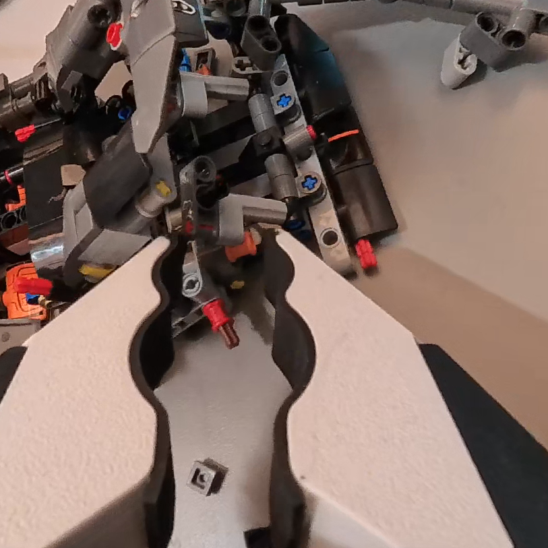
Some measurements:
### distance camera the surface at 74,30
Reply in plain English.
About 14.5 centimeters.

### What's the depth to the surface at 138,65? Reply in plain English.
Close to 11.3 centimeters.

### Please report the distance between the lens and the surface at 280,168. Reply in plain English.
I'd estimate 16.8 centimeters.

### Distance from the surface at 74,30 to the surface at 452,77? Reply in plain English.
Around 11.4 centimeters, point to point.

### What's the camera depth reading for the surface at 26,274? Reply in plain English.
About 17.8 centimeters.

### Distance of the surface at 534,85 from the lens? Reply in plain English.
17.5 centimeters from the camera.

